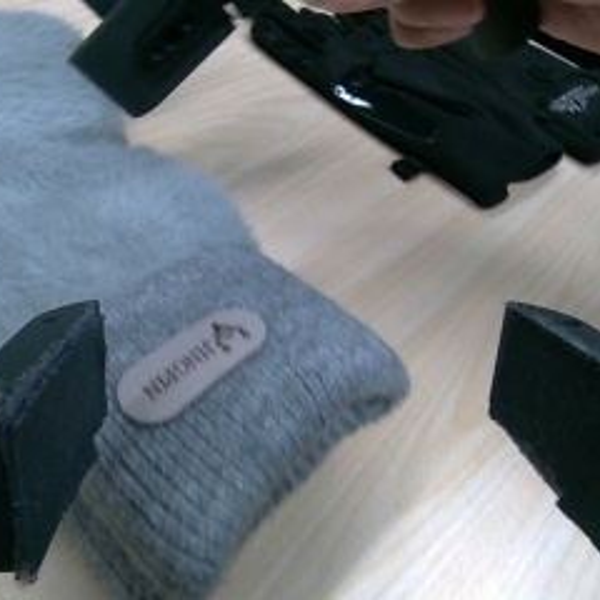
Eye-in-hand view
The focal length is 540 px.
(1) What's the physical length of the small oval label at x=191, y=366?
[1] 80 mm
[2] 36 mm
[3] 17 mm
[4] 8 mm
Solution: 2
(2) Let me know the depth of the small oval label at x=191, y=366.
[1] 168 mm
[2] 118 mm
Solution: 2
